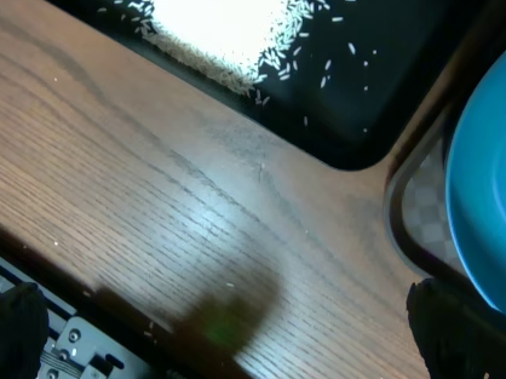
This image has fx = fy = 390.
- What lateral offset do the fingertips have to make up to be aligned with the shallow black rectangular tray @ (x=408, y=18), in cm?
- right by 11.4 centimeters
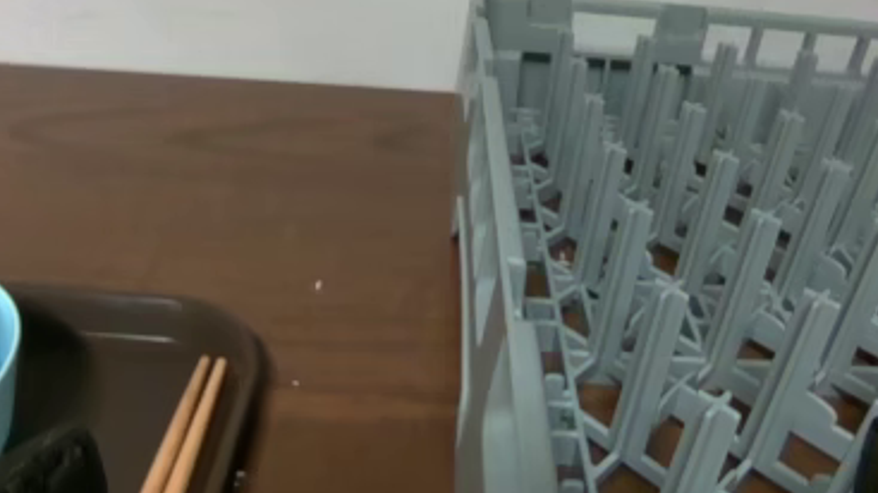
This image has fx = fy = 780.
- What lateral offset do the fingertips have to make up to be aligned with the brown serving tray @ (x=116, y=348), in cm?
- left by 15.4 centimeters
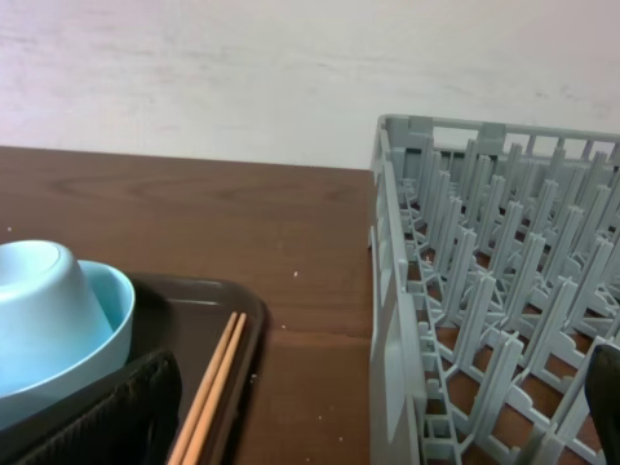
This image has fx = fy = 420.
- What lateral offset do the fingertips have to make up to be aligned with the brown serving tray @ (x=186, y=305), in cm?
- left by 15.4 centimeters
